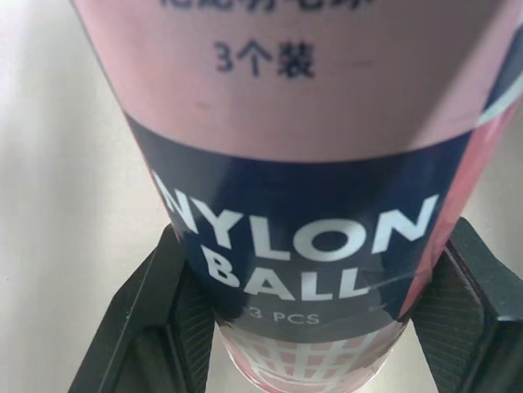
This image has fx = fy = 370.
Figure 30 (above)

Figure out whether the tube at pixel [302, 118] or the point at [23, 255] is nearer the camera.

the tube at pixel [302, 118]

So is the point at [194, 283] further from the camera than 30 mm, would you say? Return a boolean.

true

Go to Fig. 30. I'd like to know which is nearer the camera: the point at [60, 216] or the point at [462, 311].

the point at [462, 311]

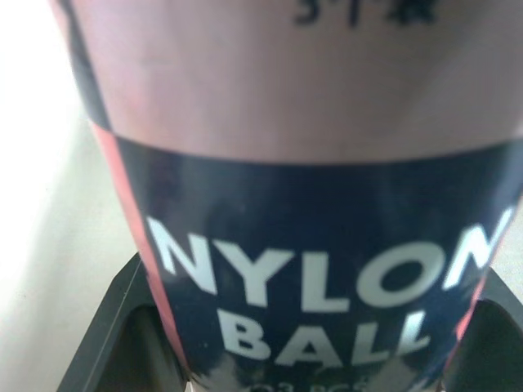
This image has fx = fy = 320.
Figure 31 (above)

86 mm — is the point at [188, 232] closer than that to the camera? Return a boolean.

true

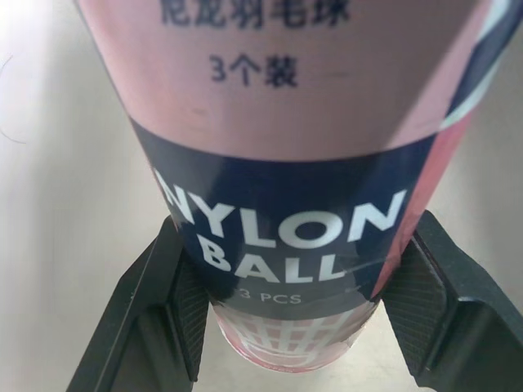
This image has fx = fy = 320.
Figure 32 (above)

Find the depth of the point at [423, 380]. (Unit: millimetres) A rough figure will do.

approx. 66 mm

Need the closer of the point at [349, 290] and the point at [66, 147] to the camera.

the point at [349, 290]

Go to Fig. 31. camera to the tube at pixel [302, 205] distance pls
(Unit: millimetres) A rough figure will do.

approx. 39 mm

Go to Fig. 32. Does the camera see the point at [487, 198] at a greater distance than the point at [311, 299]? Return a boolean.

true

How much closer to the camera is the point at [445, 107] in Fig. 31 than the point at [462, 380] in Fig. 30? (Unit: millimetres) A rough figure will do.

27 mm

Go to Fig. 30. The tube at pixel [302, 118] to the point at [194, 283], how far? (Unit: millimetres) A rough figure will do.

approx. 40 mm

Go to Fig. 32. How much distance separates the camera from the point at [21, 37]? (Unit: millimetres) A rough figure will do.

approx. 177 mm

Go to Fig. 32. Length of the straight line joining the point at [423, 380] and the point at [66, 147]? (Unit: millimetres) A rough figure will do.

approx. 169 mm

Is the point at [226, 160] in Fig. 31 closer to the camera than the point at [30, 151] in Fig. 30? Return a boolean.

true

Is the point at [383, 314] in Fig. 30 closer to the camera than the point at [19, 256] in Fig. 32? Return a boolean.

true

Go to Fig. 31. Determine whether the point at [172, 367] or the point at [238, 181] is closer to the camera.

the point at [238, 181]

